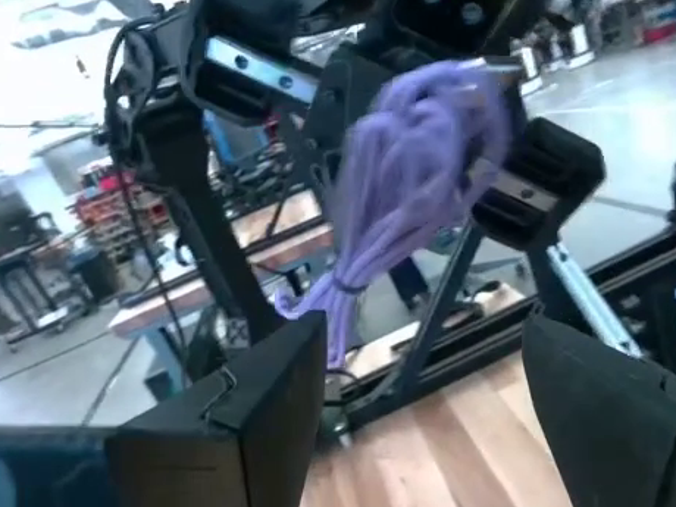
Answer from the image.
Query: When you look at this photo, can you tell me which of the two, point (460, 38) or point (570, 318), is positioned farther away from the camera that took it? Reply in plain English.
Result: Of point (460, 38) and point (570, 318), the more remote from the camera is point (570, 318).
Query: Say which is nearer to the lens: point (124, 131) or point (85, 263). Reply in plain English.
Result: For point (124, 131) versus point (85, 263), closer to the camera is point (124, 131).
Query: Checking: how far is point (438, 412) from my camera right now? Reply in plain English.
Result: Along the camera's viewing axis, point (438, 412) is 21.7 in out.
